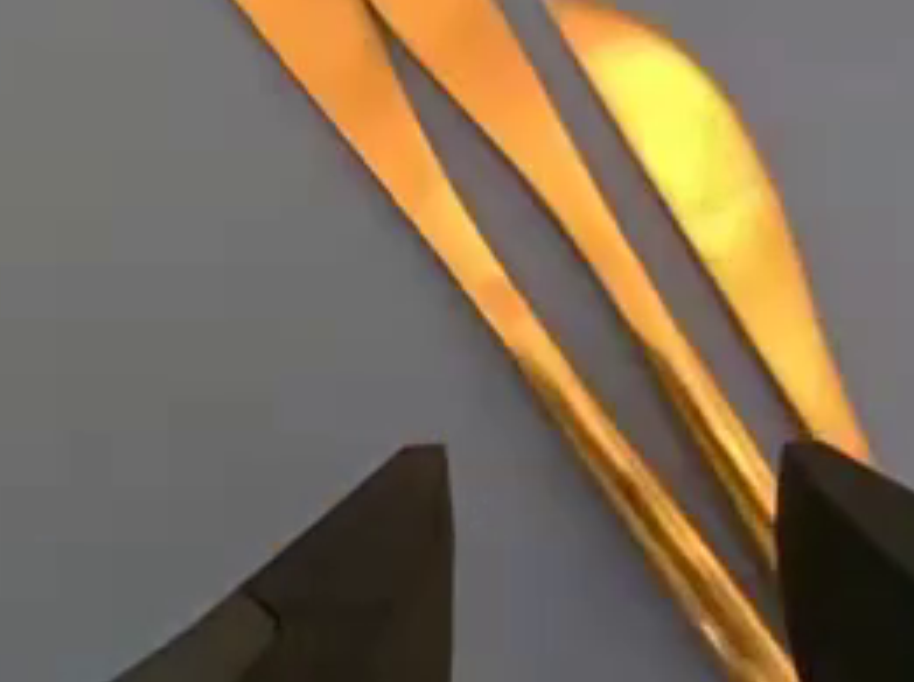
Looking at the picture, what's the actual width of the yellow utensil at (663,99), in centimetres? approx. 1.4 cm
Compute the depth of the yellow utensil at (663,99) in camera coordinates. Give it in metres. approx. 0.150 m
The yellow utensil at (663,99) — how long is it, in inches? approx. 2.4 in
